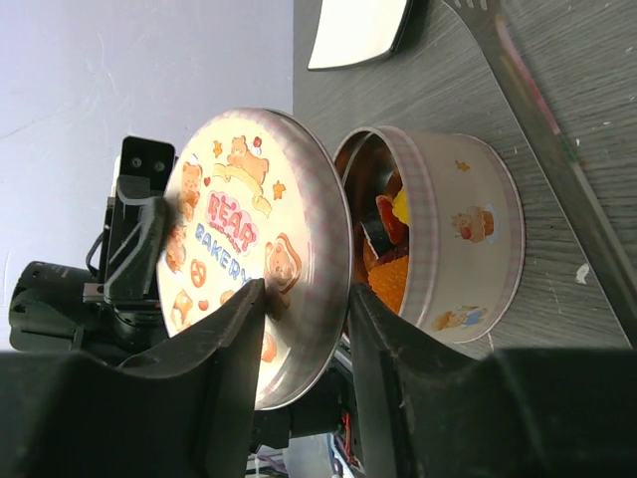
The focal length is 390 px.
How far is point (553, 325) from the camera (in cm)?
18.1
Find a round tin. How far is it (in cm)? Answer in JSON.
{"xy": [465, 261], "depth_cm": 18.8}
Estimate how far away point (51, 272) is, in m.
0.306
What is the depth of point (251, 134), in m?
0.156
